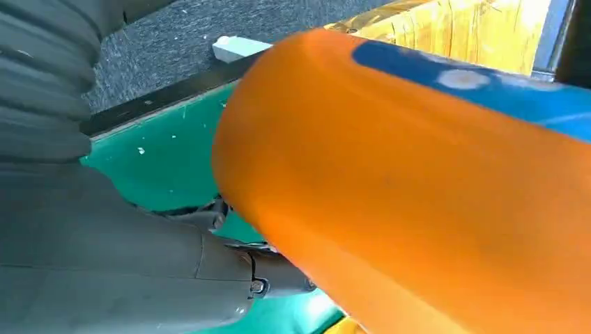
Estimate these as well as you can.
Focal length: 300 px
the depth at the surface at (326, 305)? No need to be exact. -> 36 cm
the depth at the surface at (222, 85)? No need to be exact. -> 19 cm
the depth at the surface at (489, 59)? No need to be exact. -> 30 cm
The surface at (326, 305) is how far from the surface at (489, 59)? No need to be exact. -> 32 cm
